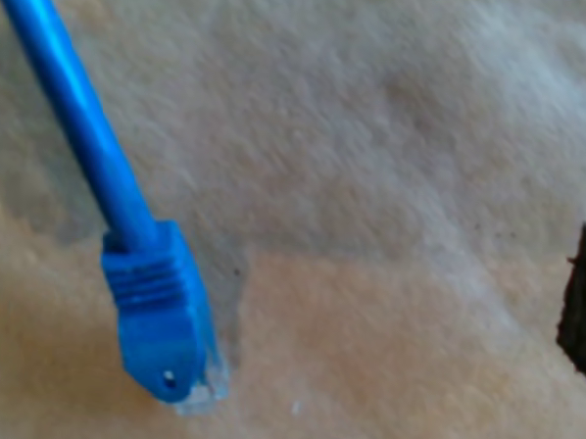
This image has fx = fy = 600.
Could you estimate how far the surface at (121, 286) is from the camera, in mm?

About 88 millimeters

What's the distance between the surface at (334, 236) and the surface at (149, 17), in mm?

About 49 millimeters

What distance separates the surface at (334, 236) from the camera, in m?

About 0.110 meters

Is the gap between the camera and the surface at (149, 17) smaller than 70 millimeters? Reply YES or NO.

NO

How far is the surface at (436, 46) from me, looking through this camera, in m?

About 0.101 meters

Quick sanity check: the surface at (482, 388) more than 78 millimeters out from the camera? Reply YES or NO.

YES

